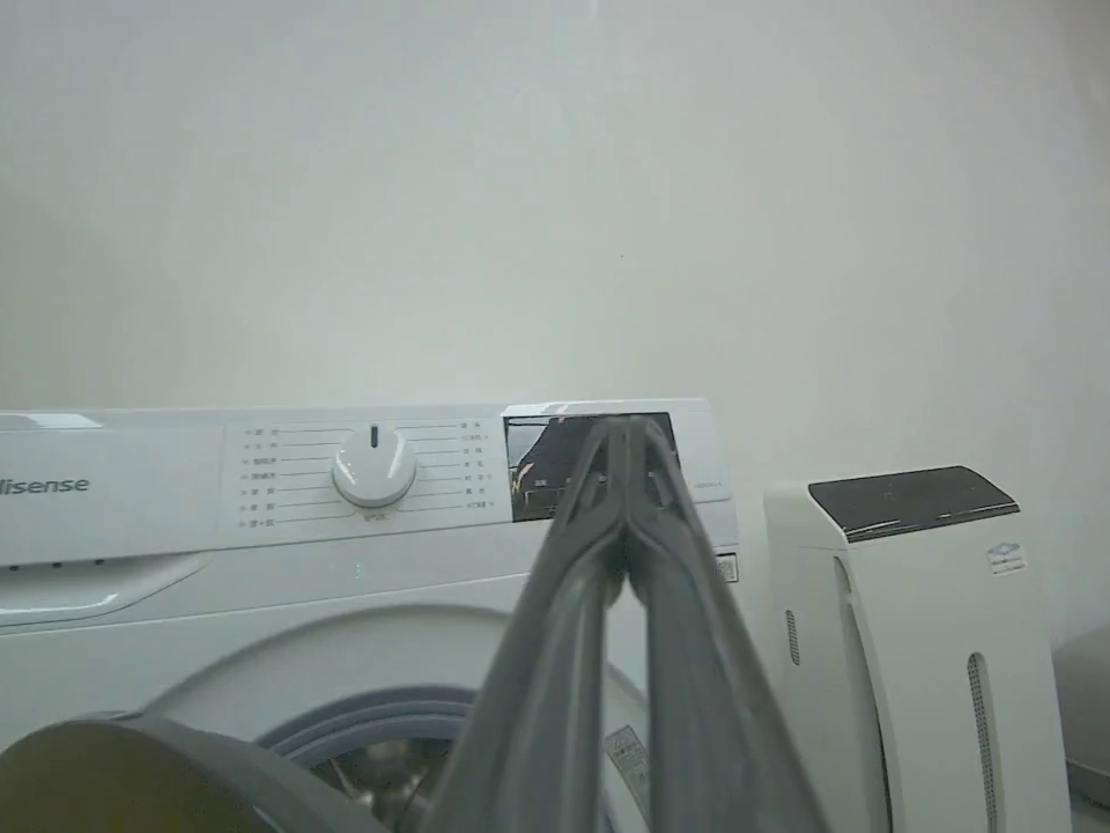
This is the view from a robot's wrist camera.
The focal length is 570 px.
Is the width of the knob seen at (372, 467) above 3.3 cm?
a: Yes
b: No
a
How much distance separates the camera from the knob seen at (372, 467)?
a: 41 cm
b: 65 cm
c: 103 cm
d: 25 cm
a
